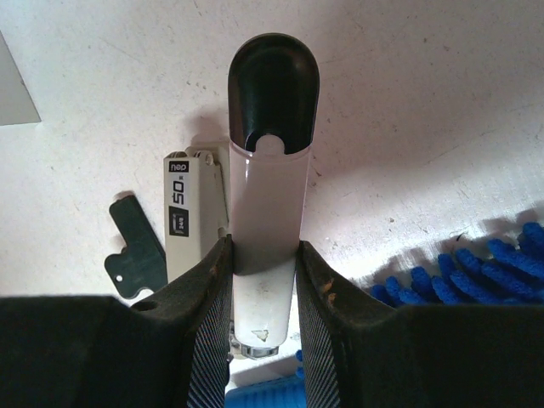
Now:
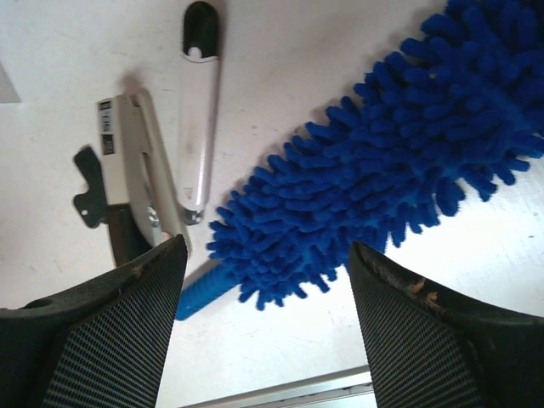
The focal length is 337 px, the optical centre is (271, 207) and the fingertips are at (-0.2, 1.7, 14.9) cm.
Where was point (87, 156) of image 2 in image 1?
[127, 208]
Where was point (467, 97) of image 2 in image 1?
out of view
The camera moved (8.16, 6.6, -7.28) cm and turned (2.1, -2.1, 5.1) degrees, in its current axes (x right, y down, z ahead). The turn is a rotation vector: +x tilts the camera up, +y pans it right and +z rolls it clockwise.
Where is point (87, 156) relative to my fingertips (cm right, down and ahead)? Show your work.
Same point in image 1: (127, 208)
Lens distortion: small
Without the rotation = (127, 208) rotated by (-2.1, 2.1, -5.1) degrees = (142, 232)
Shift in y = 232 - 156 = 76 px
Pixels from centre = 232 - 207 = 25 px
Depth = (focal length * move down - pixels from centre * move ahead) / shift = (337 * 6.6 - 25 * (-7.28)) / 76 = (2224.2 - (-182)) / 76 = 2406.2 / 76 = 31.7 cm
Right of the camera = (x - centre x) * depth / focal length = (87 - 271) * 31.7 / 337 = -17.3 cm
Down from the camera = (y - centre y) * depth / focal length = (156 - 207) * 31.7 / 337 = -4.8 cm
Offset = (right, down, depth) - fingertips = (-17.3, -4.8, 31.7) - (-0.2, 1.7, 14.9) = (-17.1, -6.5, 16.8) cm
Would the fingertips close on that exact spot? no
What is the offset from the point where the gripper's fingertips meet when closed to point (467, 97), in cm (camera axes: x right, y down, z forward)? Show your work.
Same point in image 1: out of view, so can't triangulate
Depth by eye: about 15.6 cm
Right of the camera: about 9.2 cm
Down from the camera: about -5.2 cm
Offset = (right, down, depth) - fingertips = (9.2, -5.2, 15.6) - (-0.2, 1.7, 14.9) = (9.4, -6.9, 0.7) cm
Would the fingertips close on that exact spot? no
